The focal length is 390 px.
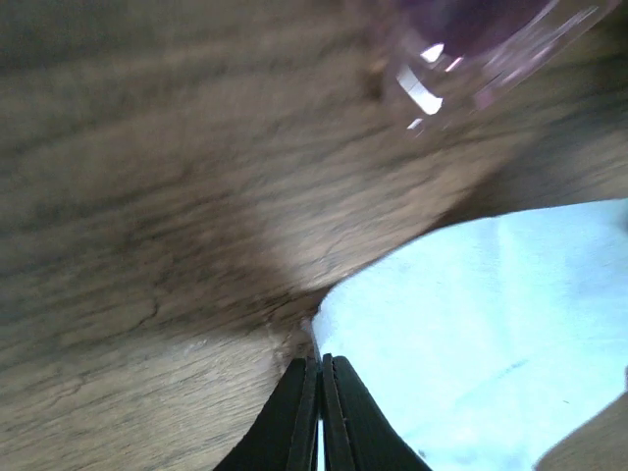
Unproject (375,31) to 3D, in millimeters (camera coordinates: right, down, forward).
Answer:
(13, -47, 87)

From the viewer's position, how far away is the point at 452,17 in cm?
7.7

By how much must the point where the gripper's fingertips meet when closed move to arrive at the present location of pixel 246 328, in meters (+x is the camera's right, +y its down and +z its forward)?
(-0.020, -0.011, 0.008)

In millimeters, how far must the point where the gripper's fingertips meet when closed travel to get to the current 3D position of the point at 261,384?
25

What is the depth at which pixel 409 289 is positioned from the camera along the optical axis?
11.4 centimetres

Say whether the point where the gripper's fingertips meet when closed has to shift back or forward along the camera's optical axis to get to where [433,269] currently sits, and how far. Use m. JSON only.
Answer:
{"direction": "forward", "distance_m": 0.019}

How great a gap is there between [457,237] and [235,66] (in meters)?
0.077

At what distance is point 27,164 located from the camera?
0.075 m

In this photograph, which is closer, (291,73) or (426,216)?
(291,73)

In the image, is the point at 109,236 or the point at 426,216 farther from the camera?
the point at 426,216

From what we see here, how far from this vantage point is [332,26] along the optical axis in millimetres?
84

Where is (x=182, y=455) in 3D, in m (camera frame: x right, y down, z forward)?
(-0.040, 0.063, 0.111)

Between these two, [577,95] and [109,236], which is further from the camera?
[577,95]

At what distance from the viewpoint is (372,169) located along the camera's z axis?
9.9cm

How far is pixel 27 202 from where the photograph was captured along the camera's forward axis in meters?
0.077

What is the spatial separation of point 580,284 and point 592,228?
19 millimetres

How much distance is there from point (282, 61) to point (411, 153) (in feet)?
0.132

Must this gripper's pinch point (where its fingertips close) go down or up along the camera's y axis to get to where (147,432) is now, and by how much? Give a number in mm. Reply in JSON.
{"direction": "down", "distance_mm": 19}

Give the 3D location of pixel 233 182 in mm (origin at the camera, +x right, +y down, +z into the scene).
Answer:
(-20, -13, 89)

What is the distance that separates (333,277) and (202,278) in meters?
0.035

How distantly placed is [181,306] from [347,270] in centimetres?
4.5

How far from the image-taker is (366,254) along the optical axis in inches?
4.22

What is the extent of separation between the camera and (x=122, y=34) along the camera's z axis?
2.86 inches

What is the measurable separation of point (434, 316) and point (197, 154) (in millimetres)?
81

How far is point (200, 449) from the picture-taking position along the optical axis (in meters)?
0.113
